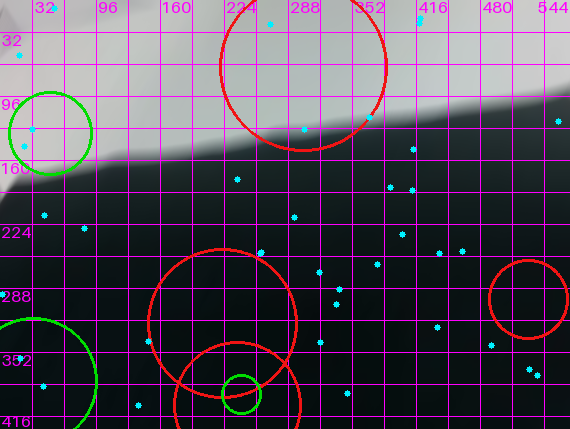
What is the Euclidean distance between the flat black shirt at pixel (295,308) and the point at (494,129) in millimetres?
200 mm

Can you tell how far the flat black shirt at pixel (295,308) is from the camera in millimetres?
386 mm

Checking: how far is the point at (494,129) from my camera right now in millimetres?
454 mm

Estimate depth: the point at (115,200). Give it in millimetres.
556 mm

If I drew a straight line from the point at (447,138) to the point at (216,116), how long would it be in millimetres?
248 mm

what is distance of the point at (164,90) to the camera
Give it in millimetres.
708 mm

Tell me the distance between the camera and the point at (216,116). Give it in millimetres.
619 mm

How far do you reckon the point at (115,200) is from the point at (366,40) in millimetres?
293 mm

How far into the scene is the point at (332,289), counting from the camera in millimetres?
389 mm

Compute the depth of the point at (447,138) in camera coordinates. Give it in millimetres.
463 mm

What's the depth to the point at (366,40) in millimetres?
631 mm

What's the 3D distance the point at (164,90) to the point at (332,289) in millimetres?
405 mm

